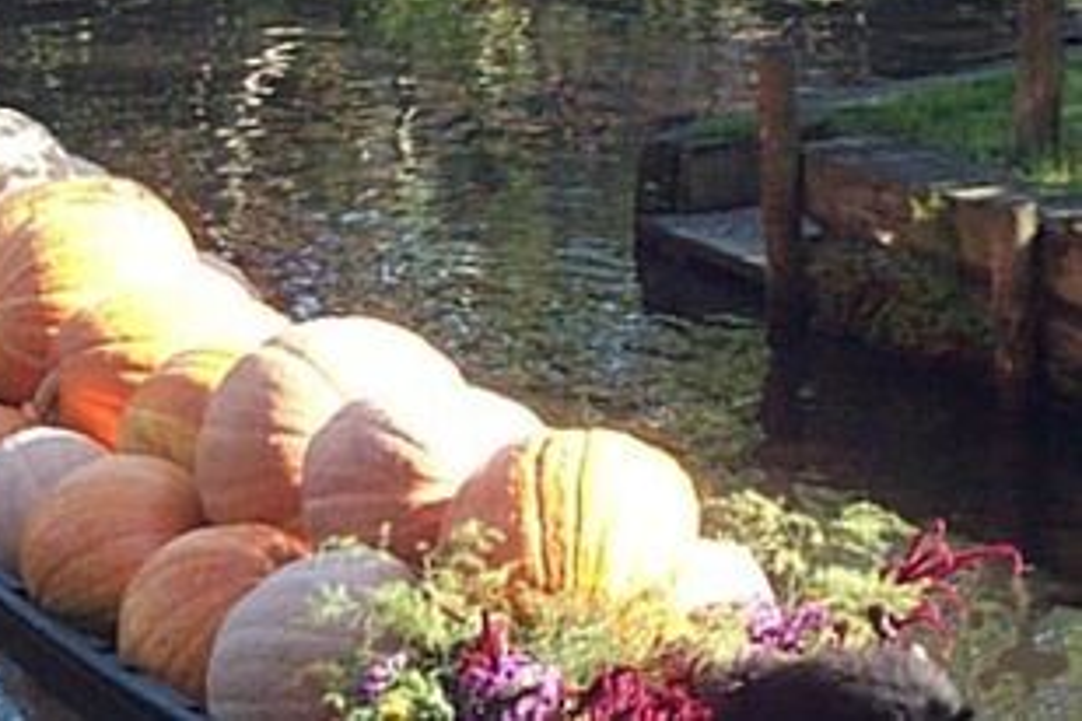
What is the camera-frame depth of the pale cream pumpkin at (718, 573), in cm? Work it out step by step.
Edges: (674, 590), (773, 590)
True size across the view ≈ 21.4 cm
Size in pixels = 773 - 674 = 99 px
Focal length ≈ 3450 px
Distance = focal length * true size / size in pixels = 3450 * 21.4 / 99 = 745.8 cm
